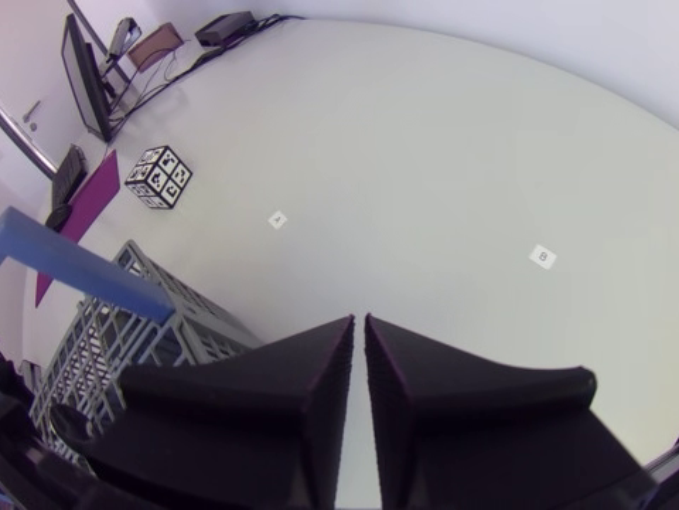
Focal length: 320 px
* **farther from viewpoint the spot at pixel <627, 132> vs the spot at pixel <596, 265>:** the spot at pixel <627, 132>
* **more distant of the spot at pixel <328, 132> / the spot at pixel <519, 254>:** the spot at pixel <328, 132>
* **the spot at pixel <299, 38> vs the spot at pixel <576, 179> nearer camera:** the spot at pixel <576, 179>
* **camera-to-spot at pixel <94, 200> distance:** 525 millimeters
